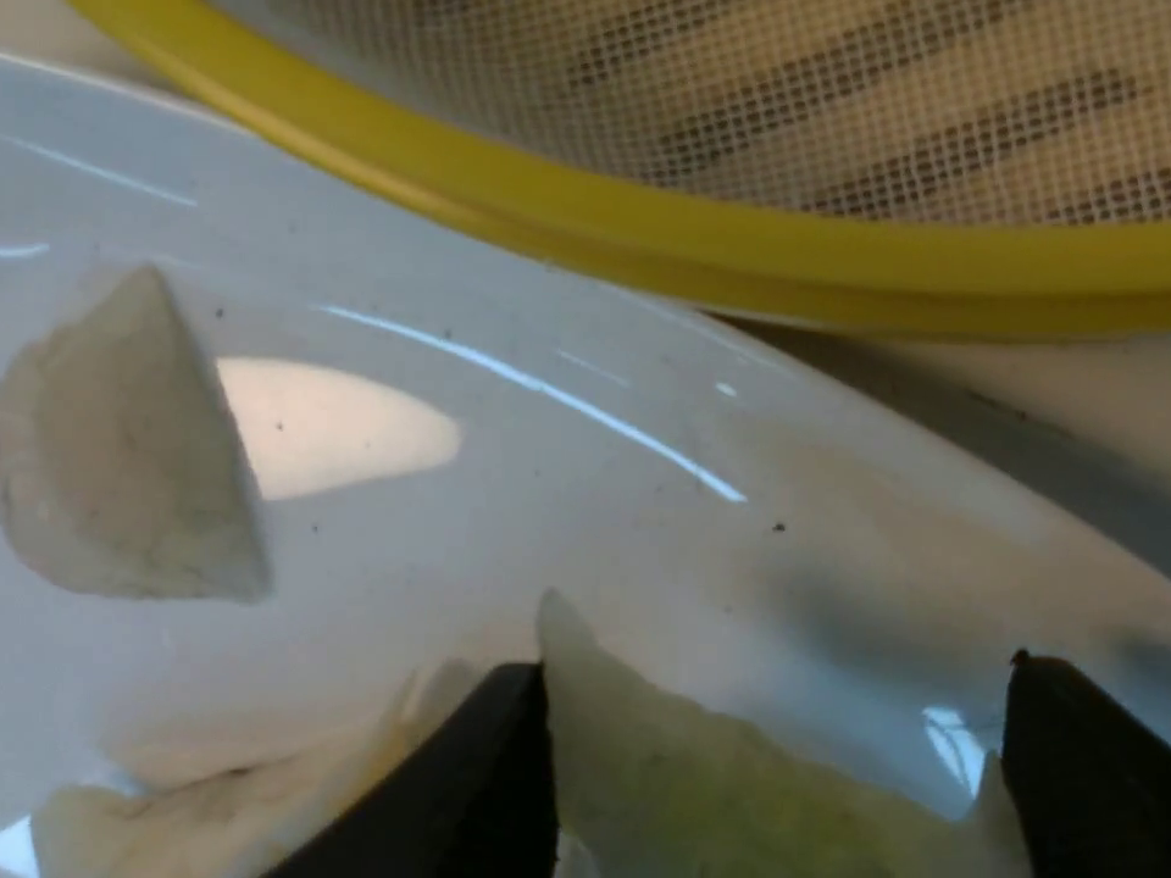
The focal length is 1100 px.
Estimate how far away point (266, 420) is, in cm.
16.7
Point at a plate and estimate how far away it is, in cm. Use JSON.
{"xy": [525, 434], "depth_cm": 16.1}
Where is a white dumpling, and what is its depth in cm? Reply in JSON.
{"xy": [693, 800], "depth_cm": 14.1}
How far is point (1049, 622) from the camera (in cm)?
14.3
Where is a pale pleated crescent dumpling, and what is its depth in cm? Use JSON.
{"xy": [112, 461], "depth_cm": 16.7}
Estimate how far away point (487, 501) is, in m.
0.164
